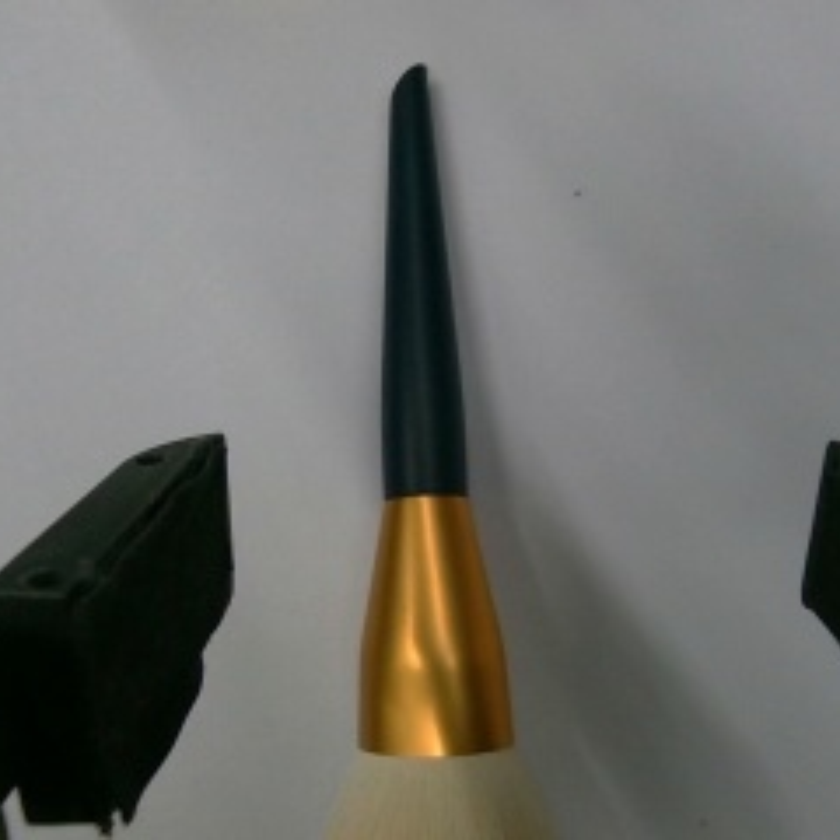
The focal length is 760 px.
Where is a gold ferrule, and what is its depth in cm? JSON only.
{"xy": [435, 698], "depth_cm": 13.3}
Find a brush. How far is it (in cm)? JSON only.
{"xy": [442, 785], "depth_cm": 12.7}
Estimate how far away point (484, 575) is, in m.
0.145
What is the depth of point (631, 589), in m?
0.155
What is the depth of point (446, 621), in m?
0.137
